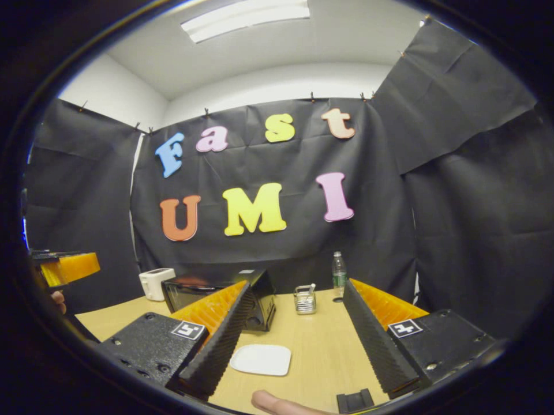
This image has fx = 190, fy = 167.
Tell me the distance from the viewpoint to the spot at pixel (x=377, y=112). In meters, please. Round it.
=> approx. 1.00 meters
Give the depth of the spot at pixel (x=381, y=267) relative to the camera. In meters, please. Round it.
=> approx. 0.83 meters
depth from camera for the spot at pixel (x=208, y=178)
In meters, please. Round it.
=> approx. 1.17 meters
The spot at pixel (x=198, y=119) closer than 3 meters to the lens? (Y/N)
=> Y
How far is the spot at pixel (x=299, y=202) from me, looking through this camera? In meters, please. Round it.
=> approx. 1.04 meters
